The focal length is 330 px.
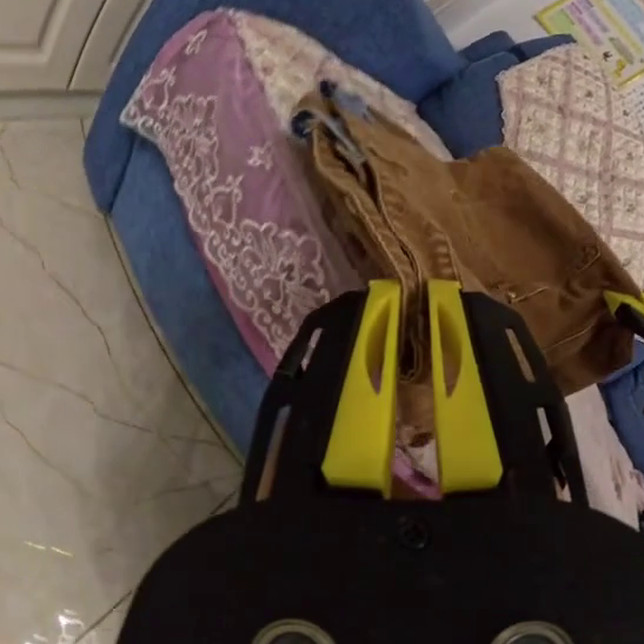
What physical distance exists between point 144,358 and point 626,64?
265.9 centimetres

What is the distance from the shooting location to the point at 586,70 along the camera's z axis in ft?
2.58

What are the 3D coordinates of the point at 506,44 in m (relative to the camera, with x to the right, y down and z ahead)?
(0.792, -1.338, 1.024)

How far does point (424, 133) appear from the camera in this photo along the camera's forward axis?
3.255 feet

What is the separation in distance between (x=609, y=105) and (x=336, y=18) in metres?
1.20

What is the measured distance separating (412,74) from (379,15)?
1.245 ft

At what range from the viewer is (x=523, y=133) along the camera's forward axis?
92.9cm

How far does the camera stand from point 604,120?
2.654 ft

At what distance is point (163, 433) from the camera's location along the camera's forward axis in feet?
3.02

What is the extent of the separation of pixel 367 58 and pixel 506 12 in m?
1.47

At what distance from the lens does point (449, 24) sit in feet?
4.29

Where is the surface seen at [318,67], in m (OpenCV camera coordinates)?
(-0.042, -0.521, 0.567)

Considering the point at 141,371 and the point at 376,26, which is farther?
the point at 141,371

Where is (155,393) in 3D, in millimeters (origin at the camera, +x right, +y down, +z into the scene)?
(-515, 222, 965)

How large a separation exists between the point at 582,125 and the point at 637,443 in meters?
1.53

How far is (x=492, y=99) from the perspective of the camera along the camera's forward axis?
945mm

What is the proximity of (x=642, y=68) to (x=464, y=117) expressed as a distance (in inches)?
51.79

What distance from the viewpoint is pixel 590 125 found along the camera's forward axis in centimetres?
83.7

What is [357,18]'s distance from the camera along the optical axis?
56.5 cm
